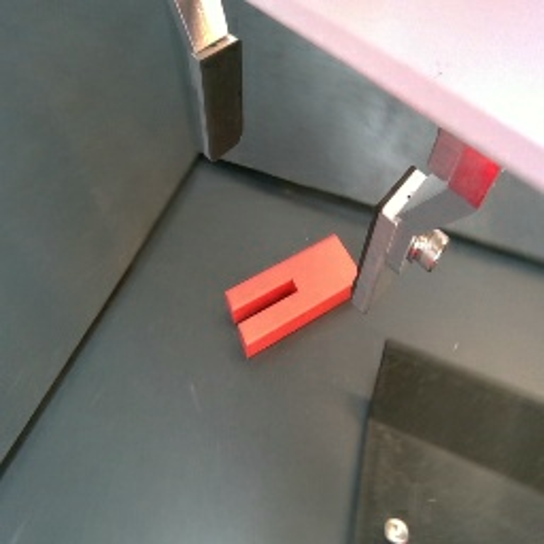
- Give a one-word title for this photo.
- Gripper
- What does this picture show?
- A red block with a slot cut into one end lies on a dark grey surface between two metal gripper fingers.
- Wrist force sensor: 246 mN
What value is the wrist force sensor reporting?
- The wrist force sensor reads 246 mN.
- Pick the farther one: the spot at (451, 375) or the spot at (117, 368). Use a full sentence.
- Of the spot at (451, 375) and the spot at (117, 368), the one with the larger depth is the spot at (117, 368).
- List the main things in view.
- Slotted block, gripper fingers, screws, dark panels
